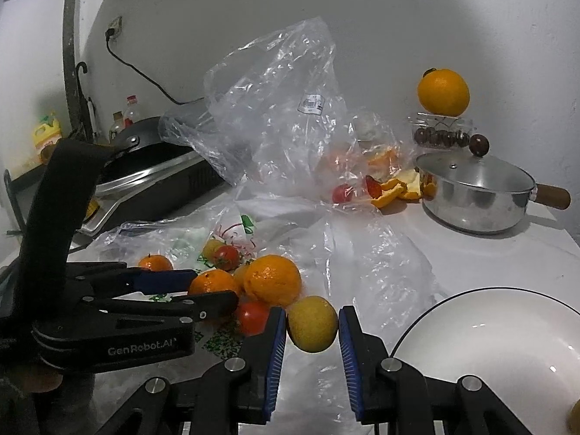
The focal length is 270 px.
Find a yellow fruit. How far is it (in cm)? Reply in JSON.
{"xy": [312, 323], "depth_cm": 10.9}
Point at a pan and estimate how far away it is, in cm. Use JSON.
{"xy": [144, 131], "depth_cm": 44.9}
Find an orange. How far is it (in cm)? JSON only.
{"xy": [442, 92], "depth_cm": 35.3}
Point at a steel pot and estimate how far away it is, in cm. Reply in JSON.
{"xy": [476, 194], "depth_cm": 24.5}
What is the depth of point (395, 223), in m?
0.32
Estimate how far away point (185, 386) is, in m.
0.07
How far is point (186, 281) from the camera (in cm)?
20.3
